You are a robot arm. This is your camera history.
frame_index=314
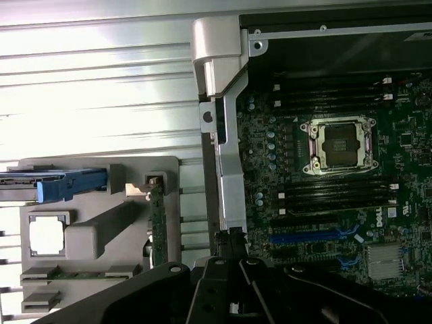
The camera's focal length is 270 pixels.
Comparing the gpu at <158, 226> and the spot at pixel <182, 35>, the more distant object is the spot at pixel <182, 35>.
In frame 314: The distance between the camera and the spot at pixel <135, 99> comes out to 36.5 cm.
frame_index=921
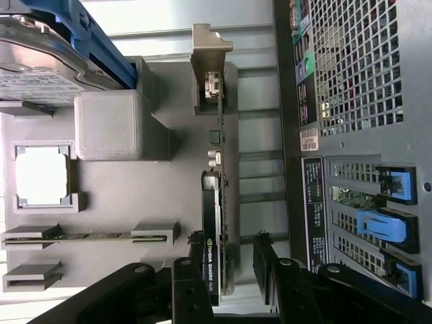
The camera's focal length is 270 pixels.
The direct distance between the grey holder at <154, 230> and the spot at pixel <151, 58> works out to 15.9 cm.
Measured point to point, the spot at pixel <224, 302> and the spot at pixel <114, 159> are 20.8 cm apart.
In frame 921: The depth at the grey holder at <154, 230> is 22.5 cm.
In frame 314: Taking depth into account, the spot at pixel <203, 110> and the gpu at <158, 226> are 15.9 cm apart.
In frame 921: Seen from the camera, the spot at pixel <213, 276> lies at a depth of 17.6 cm.
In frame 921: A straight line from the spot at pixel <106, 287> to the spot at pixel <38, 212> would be 18.9 cm long.
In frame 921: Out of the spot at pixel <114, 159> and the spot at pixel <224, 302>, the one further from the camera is the spot at pixel <224, 302>.
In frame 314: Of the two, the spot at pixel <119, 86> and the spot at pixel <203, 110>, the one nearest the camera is the spot at pixel <203, 110>.
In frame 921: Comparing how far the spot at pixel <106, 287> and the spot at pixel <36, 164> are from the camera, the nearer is the spot at pixel <106, 287>.
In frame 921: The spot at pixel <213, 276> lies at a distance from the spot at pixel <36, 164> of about 18.1 cm.
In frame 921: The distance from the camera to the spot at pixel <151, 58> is 25.1 cm.
